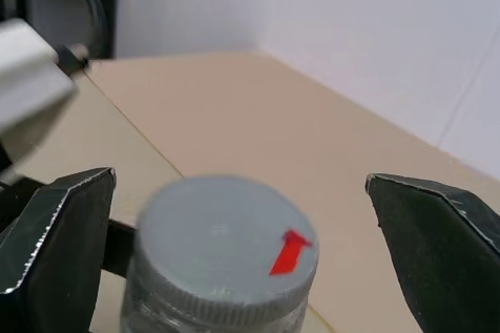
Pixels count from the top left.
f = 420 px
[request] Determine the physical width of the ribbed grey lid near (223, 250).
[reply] 0.047 m
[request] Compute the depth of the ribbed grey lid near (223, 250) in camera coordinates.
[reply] 0.105 m
